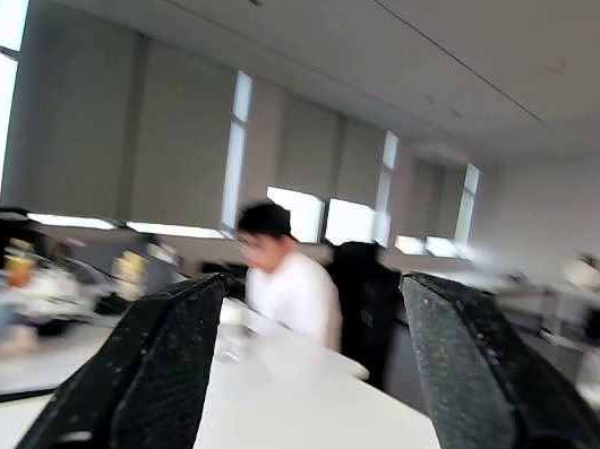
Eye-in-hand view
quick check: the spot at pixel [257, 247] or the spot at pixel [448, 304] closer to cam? spot at pixel [448, 304]
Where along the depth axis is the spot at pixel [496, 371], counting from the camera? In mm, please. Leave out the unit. 54
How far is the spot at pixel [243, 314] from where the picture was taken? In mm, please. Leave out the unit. 874
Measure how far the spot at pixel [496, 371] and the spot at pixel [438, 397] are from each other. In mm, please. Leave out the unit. 23
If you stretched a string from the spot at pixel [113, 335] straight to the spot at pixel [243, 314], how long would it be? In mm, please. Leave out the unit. 847
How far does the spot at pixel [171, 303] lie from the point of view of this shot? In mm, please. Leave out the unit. 71
